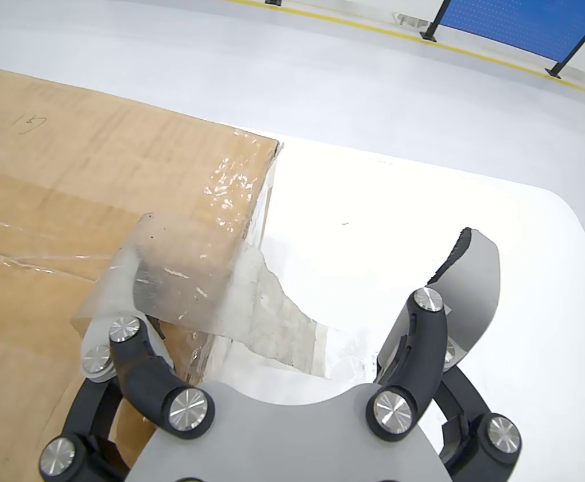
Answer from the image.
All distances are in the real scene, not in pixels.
The distance separating the point at 163,195 and the point at 344,246 is roughly twenty-three centimetres.
The distance separating the point at 275,114 and the point at 352,92 is roughly fifty-eight centimetres.
The distance separating the point at 125,56 and the point at 579,17 is roughly three hundred eighty-four centimetres.
